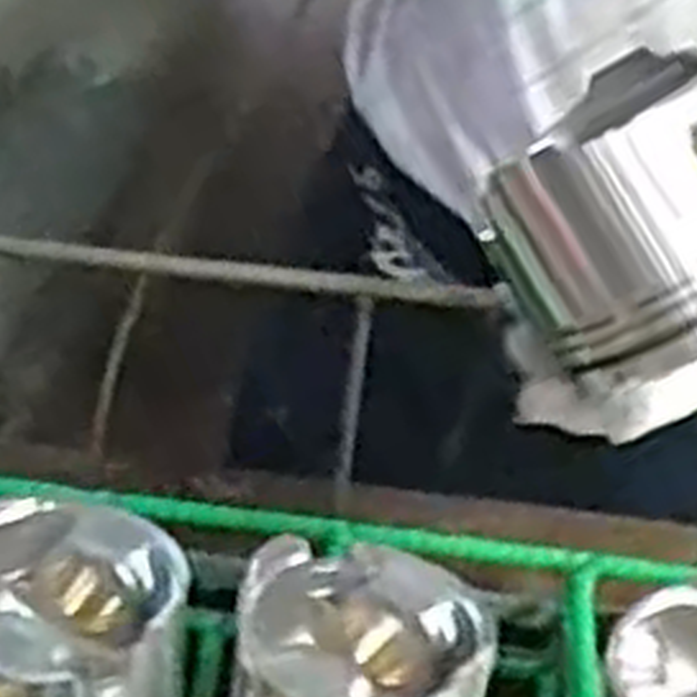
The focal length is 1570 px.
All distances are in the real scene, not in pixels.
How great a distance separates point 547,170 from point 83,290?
3.065 ft

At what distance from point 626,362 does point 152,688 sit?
10.39 inches

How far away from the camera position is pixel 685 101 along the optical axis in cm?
58.8

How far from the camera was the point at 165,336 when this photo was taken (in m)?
1.091

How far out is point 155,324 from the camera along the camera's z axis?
3.577 ft

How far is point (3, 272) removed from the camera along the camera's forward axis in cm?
146.5

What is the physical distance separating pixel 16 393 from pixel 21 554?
83.6cm

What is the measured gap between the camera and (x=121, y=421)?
1104 millimetres

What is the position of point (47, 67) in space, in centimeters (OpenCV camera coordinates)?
(-24.5, -22.7, 128.2)

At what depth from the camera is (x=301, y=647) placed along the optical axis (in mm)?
679

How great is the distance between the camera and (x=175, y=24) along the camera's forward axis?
120.0 cm

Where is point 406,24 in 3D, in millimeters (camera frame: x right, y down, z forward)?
(33, -190, 954)

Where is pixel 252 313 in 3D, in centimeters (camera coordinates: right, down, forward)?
(-6.6, -2.3, 107.3)

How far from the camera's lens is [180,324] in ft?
3.562

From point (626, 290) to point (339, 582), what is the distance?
0.204 metres

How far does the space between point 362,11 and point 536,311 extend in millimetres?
388

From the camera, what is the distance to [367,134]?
0.983m
